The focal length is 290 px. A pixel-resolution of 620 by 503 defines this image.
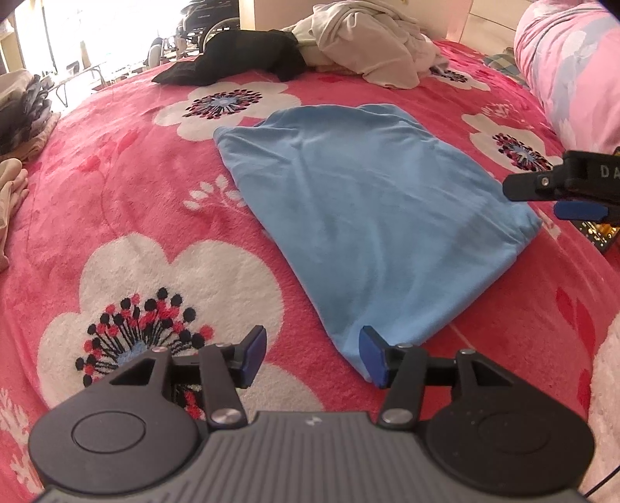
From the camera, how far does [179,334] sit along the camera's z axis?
0.181m

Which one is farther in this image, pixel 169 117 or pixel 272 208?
pixel 169 117

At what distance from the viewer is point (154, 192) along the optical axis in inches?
10.54

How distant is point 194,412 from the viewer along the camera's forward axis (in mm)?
152

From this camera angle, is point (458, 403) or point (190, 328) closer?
point (458, 403)

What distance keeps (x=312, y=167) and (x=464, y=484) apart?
0.260 meters

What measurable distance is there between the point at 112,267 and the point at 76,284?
44 mm

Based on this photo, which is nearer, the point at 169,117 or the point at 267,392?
the point at 267,392

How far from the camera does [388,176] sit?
0.253m

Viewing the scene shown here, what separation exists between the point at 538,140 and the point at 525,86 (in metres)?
0.568

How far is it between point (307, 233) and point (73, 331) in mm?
210

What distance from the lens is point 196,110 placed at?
389 millimetres

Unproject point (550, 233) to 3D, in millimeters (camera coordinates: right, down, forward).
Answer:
(273, -38, 247)

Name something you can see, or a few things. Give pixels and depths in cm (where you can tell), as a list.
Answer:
- pink pillow [574,58]
- light blue garment [368,217]: 22.5 cm
- black garment [240,54]: 47.2 cm
- red flowered blanket [116,186]: 27.9 cm

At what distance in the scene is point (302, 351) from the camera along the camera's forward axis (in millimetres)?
178

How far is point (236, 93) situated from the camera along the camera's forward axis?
0.435 m

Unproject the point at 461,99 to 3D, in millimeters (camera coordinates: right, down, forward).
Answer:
(312, -347, 471)

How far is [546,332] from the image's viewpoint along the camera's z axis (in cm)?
18.3
